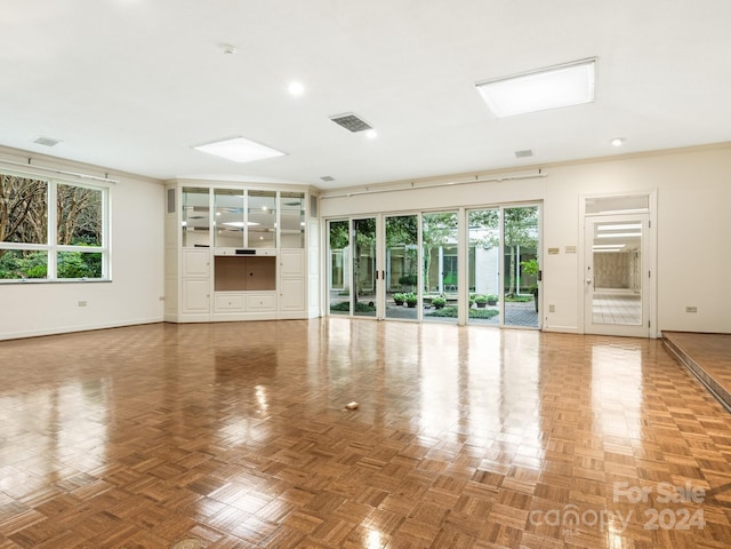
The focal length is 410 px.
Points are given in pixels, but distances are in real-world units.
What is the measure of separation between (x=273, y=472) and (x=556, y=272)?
6.50 m

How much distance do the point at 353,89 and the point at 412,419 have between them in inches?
131

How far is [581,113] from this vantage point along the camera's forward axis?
16.5 feet

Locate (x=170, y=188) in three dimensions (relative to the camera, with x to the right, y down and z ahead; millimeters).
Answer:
(-4078, -1806, 8688)

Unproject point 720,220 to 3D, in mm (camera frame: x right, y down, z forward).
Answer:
(5276, -807, 6172)

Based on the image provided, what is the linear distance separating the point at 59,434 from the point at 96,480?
34.4 inches

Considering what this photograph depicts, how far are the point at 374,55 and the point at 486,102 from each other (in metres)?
1.64

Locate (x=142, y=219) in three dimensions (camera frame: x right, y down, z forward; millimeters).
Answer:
(-4499, -1116, 8359)

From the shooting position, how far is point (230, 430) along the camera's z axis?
271cm

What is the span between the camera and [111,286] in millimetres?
7867

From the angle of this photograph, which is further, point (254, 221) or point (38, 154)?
point (254, 221)

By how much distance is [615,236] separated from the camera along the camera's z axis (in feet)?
22.5

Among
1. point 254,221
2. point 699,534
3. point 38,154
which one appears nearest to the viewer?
point 699,534

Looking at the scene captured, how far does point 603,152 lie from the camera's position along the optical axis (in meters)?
6.61

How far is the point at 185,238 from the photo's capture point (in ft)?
28.5

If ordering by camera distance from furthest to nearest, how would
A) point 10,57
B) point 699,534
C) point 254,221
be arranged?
point 254,221, point 10,57, point 699,534

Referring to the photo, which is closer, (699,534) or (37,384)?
(699,534)

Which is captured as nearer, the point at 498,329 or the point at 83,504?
the point at 83,504

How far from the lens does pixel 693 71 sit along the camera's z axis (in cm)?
396

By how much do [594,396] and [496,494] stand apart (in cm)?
201

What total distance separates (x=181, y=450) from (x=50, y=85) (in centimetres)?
410

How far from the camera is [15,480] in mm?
2062

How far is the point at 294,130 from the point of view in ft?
18.7
